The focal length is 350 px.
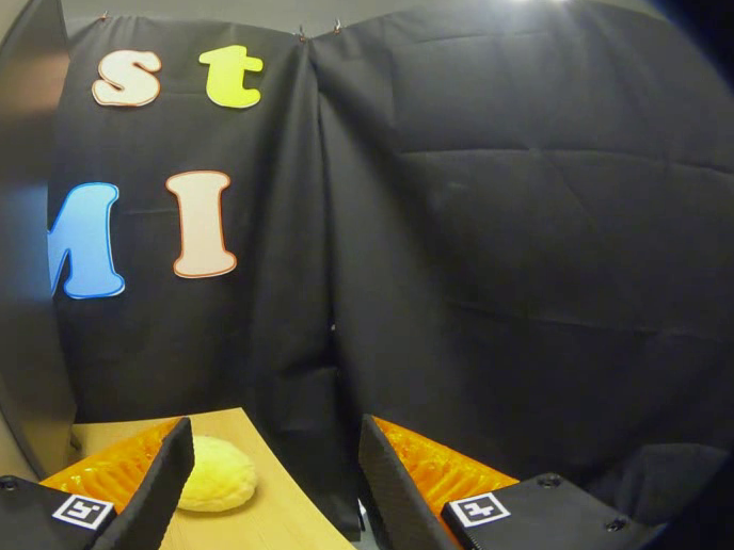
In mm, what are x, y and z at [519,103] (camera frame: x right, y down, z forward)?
(372, -421, 627)

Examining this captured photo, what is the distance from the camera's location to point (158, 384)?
696 millimetres

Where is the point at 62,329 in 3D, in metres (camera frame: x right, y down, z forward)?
(-0.661, 0.140, 0.525)

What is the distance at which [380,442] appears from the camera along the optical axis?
0.384ft

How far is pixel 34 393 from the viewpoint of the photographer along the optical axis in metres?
0.26

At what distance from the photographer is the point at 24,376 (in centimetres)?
23.3

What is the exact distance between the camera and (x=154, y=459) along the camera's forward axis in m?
0.09

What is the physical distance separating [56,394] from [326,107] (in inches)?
40.24

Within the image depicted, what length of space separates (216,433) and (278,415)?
0.884ft

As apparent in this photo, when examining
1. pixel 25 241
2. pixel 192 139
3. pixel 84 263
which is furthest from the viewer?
pixel 192 139

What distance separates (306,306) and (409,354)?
0.986 ft

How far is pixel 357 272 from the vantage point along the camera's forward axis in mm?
824

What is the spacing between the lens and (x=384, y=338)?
805mm

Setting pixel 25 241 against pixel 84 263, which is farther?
pixel 84 263

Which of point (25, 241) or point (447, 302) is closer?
point (25, 241)

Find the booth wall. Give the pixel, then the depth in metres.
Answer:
[529,244], 0.644 metres

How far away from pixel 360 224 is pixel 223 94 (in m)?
0.57

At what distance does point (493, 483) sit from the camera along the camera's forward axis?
0.09 meters
